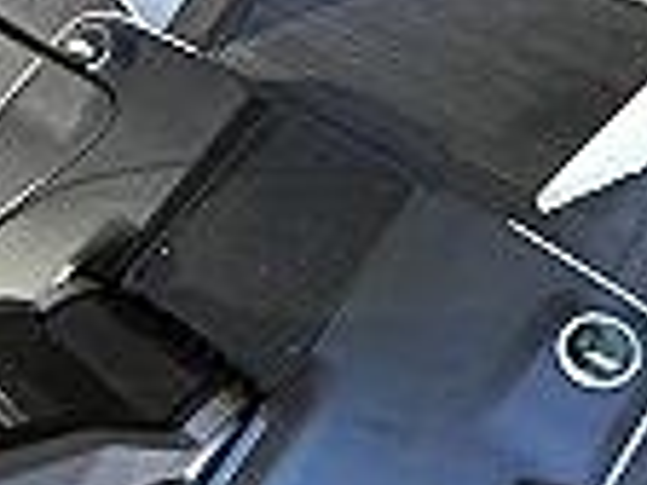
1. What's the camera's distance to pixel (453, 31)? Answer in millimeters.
770
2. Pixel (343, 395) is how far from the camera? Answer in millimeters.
410
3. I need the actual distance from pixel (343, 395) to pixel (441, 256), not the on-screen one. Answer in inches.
5.6
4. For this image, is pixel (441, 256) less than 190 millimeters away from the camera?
No.
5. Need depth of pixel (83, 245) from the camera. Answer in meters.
0.459
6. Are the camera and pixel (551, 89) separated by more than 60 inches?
No.
